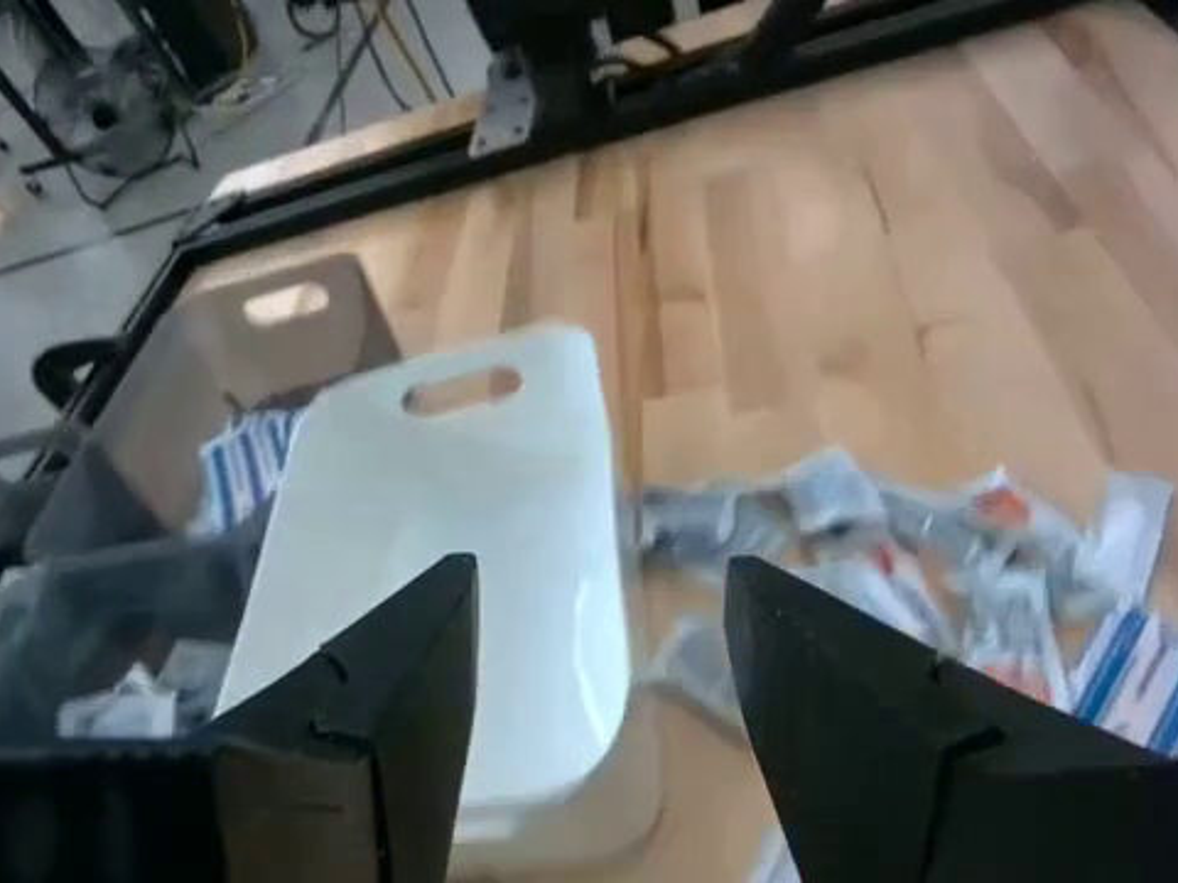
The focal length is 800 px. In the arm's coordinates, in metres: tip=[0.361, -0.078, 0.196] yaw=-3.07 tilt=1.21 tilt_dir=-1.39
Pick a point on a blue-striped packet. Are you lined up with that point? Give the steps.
Blue-striped packet: at (1176, 695)
Going straight down, the gripper lands: below the image
Gap right in the image ≈ 0.152 m
Gap up in the image ≈ 0.071 m
Image right, in the arm's axes = (cos(yaw), sin(yaw)) = (cos(-3.07), sin(-3.07)) = (-0.997, -0.072)
Image up, in the arm's axes = (-sin(yaw), cos(yaw)) = (0.072, -0.997)
Move = gap right * image right + gap up * image up = 0.152 * (-0.997, -0.072) + 0.071 * (0.072, -0.997) = (-0.146, -0.082) m
Goal = tip + move = (0.361, -0.078) + (-0.146, -0.082) = (0.215, -0.160) m
Distance to move = sqrt((-0.146)^2 + (-0.082)^2) = 0.167 m
Lined up (within 0.02 m)? 0.167 >= 0.02, so no
